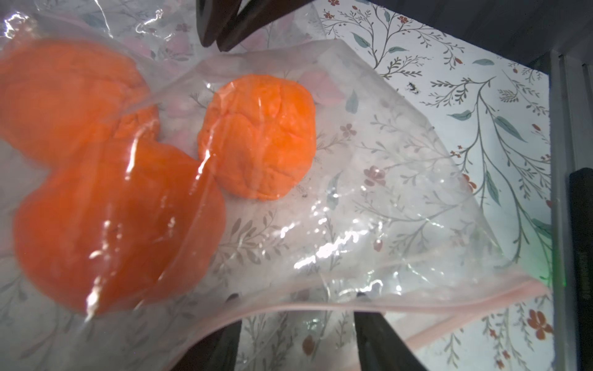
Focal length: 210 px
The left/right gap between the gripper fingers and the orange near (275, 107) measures 0.5 inches to the left.
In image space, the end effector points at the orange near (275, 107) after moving up.
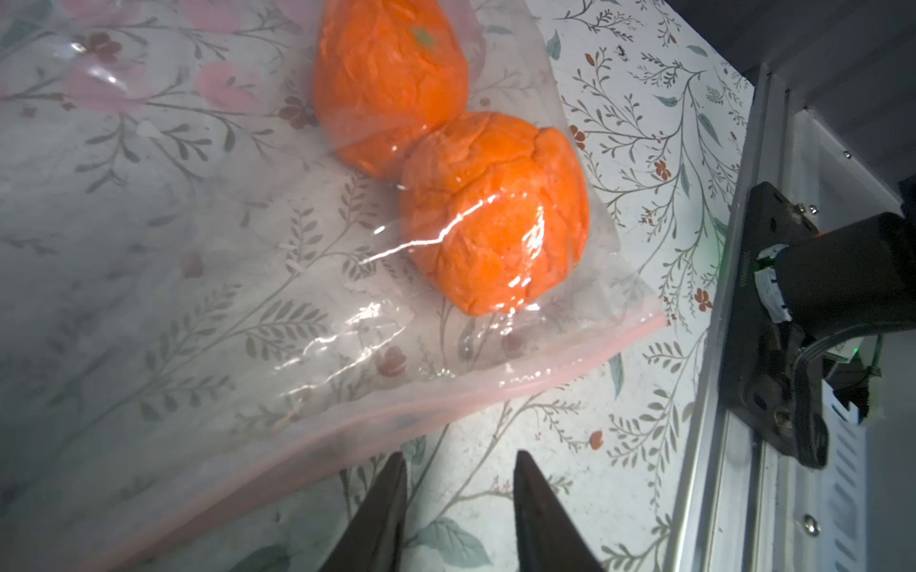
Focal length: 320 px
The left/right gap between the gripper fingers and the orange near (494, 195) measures 0.5 inches to the right.
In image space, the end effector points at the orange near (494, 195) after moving up.
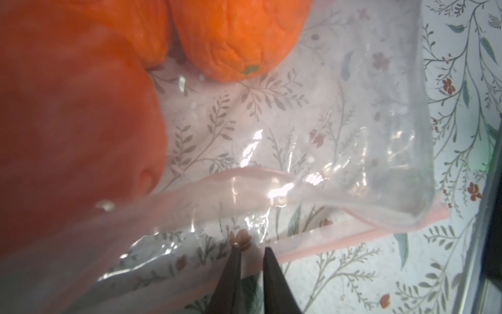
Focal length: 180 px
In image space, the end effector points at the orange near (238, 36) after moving up.
